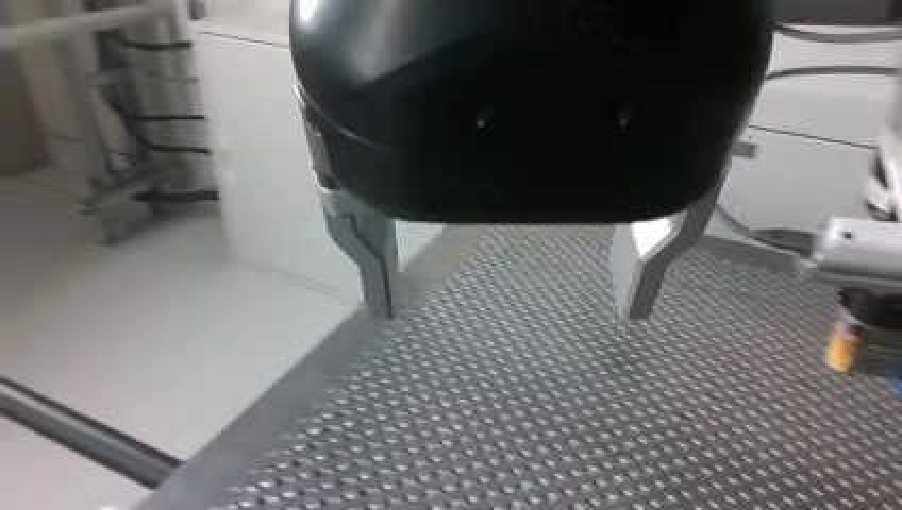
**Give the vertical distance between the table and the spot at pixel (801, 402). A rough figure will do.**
Its height is 0 cm.

